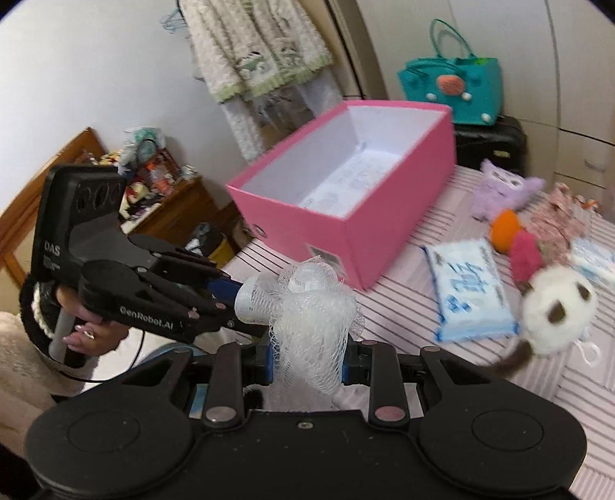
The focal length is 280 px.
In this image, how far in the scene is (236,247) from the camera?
1426 millimetres

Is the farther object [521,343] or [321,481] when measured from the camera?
[521,343]

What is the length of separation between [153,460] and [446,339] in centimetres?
26.2

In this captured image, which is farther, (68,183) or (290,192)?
(290,192)

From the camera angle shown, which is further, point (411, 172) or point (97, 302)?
point (411, 172)

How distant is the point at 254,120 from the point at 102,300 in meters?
1.19

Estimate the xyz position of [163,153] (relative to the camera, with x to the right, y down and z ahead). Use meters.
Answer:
(-0.747, -0.602, 1.303)

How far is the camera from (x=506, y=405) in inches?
1.96

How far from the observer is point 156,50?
1058 millimetres

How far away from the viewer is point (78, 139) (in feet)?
3.37

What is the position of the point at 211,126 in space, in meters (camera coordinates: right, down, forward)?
(-0.559, -0.844, 1.513)

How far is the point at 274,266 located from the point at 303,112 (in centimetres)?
136.9

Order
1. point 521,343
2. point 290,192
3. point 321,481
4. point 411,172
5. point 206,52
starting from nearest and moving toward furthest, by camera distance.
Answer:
1. point 321,481
2. point 521,343
3. point 411,172
4. point 290,192
5. point 206,52

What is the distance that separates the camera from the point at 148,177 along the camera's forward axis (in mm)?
1248

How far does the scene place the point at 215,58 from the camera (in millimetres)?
832

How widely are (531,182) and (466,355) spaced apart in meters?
0.25

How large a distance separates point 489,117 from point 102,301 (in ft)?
3.16

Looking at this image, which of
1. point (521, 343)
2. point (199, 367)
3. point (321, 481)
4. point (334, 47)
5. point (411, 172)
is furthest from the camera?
point (334, 47)

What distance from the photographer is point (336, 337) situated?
10.3 centimetres

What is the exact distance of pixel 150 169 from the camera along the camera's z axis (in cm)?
116.9

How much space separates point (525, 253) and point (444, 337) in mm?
118

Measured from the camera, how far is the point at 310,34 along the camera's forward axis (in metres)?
0.93

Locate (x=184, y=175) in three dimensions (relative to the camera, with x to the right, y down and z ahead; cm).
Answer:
(-60.7, -46.1, 130.8)
